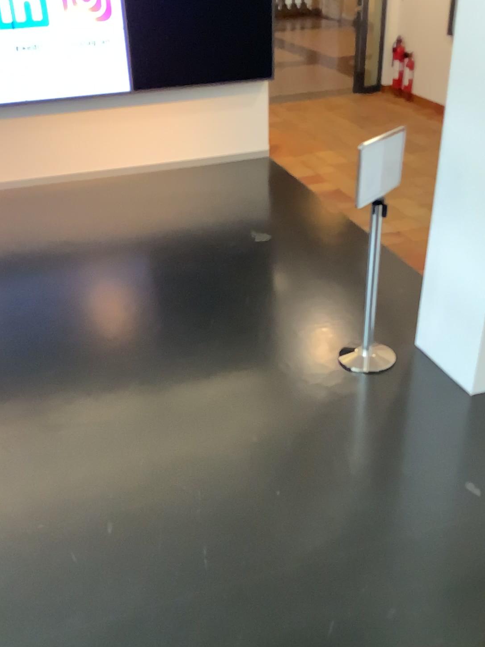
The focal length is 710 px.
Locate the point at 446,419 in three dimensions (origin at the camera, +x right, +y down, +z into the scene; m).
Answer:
(1.12, 0.52, 3.85)

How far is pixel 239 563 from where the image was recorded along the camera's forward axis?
2.99 metres

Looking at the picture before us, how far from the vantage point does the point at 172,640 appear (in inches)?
105

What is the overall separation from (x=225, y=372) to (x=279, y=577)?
160 cm

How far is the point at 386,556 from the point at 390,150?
2247 mm

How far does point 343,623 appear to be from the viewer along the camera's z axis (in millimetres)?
2712

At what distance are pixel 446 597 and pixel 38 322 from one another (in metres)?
3.29

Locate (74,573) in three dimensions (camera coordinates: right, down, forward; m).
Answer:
(-0.71, 1.06, 2.95)

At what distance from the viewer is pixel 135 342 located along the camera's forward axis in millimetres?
4651

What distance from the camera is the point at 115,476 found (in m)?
3.50

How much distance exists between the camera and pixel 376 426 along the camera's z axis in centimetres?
381

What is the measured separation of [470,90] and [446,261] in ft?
3.11

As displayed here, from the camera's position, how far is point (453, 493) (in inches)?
132

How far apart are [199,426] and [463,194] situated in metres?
1.89

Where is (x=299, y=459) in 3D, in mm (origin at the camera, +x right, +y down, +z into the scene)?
(291, 695, 3581)

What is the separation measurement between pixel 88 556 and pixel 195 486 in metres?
0.63

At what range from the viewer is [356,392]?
409cm

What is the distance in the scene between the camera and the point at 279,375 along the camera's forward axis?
14.0 feet
